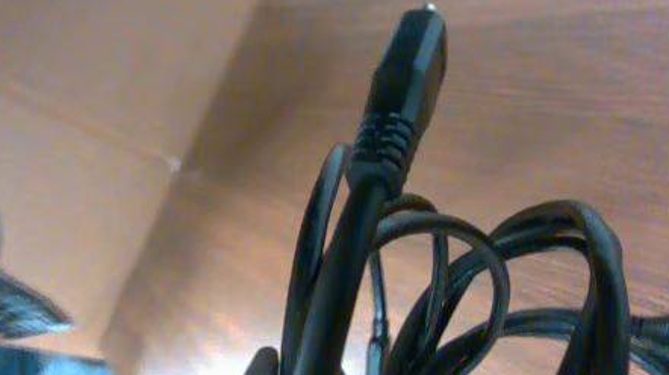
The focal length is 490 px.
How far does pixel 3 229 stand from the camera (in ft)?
2.53

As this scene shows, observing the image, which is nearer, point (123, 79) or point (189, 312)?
point (189, 312)

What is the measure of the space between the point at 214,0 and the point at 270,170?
413 millimetres

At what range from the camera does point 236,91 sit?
907 mm

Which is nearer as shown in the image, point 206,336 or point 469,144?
point 469,144

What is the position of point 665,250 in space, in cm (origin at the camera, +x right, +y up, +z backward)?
(23.3, -4.5, -36.1)

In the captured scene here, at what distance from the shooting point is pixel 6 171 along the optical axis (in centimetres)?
76.0

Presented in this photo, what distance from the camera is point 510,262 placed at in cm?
43.3

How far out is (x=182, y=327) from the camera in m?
0.73

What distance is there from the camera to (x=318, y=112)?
0.71 metres

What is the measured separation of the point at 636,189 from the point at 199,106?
76.5 centimetres

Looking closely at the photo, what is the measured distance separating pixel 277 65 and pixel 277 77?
0.03 m

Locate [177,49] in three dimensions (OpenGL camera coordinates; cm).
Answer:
(-29.4, 25.9, -90.5)

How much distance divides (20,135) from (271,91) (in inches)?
16.41

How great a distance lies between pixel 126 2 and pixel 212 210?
0.40m

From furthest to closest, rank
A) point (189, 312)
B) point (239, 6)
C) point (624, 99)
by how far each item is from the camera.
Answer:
point (239, 6) > point (189, 312) > point (624, 99)

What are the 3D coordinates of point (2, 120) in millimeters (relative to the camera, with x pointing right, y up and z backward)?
(-530, 108, -745)

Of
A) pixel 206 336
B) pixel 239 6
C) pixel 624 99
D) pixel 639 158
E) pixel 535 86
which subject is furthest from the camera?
pixel 239 6

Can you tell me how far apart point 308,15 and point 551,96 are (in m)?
0.49

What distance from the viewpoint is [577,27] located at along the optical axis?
47.8 centimetres

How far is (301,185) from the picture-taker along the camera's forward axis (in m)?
0.67

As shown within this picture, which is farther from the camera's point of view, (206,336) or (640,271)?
(206,336)

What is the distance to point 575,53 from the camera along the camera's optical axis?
1.538 ft
